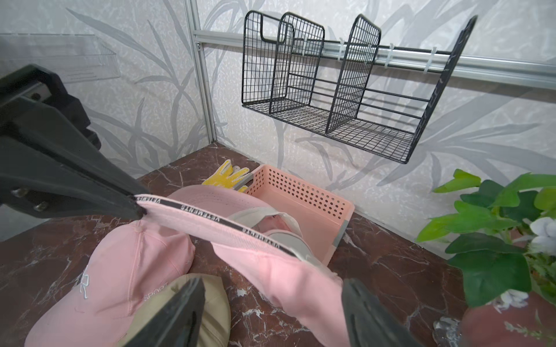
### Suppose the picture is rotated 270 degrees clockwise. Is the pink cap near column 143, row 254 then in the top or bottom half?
bottom

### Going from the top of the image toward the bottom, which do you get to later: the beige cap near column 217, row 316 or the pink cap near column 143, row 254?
the beige cap

